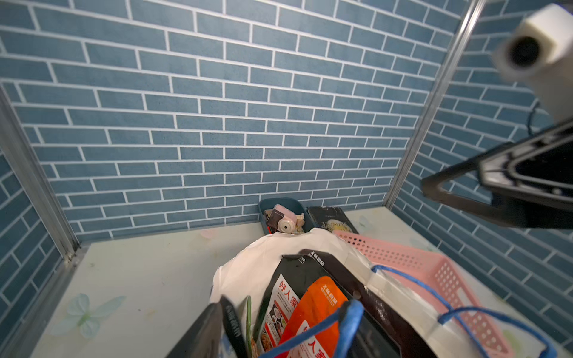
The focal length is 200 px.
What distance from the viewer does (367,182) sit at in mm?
885

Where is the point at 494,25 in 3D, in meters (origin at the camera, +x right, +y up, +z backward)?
(0.637, 0.463, -0.597)

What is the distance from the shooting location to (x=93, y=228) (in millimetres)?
559

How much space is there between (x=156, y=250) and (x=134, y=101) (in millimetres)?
363

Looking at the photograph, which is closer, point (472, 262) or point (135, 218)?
point (135, 218)

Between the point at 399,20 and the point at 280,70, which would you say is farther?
the point at 399,20

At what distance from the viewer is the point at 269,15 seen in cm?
46.9

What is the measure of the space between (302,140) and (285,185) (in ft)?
0.54

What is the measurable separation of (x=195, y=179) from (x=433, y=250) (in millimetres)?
858

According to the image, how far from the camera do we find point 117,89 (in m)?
0.44

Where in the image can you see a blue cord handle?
(352, 313)

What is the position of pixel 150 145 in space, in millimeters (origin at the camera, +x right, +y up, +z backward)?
(-333, 111, -513)

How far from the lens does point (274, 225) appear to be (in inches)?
24.55

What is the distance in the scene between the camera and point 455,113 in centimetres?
70.4

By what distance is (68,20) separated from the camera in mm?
368

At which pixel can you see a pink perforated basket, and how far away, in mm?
(418, 267), 596 mm

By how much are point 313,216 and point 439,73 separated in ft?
2.17

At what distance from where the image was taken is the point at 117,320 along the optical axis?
412 mm

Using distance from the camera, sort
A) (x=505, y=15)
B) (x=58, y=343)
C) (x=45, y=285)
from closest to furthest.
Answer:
(x=58, y=343), (x=45, y=285), (x=505, y=15)
